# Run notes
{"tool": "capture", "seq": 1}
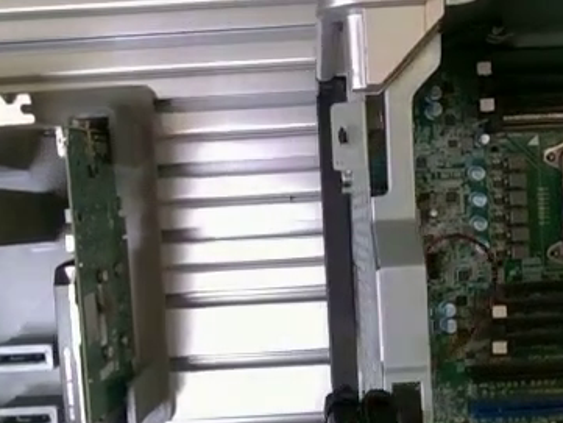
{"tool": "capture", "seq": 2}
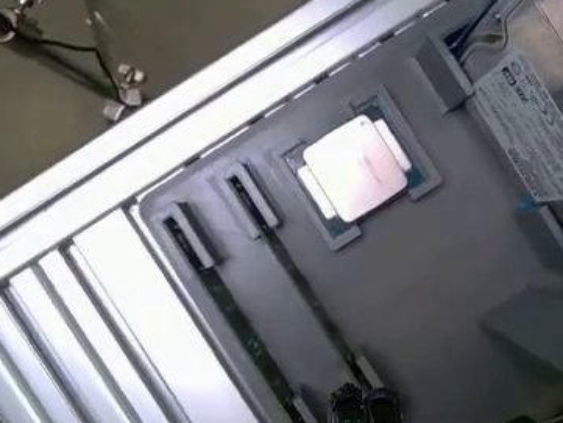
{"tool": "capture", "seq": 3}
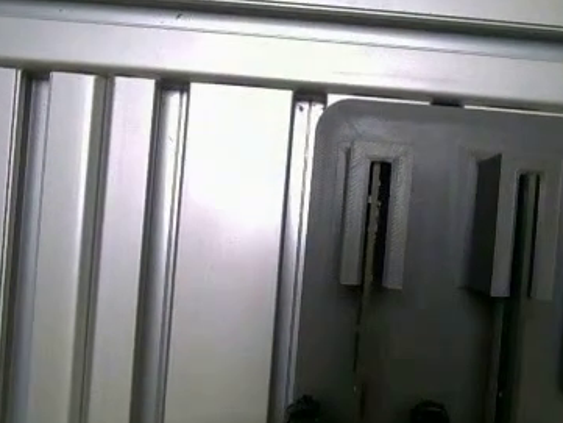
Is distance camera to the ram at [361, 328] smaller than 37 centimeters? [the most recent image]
Yes.
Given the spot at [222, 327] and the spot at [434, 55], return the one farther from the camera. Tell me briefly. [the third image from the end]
Probably the spot at [222, 327].
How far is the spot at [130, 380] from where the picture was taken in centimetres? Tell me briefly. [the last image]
17.8 centimeters or so.
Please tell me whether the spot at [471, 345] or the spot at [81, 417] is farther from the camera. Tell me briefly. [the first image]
The spot at [471, 345] is deeper.
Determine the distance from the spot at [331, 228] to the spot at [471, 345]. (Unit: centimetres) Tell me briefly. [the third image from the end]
Looks like 10.8 centimeters.
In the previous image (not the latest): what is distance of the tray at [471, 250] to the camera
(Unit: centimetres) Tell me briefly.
Roughly 30.4 centimeters from the viewpoint.
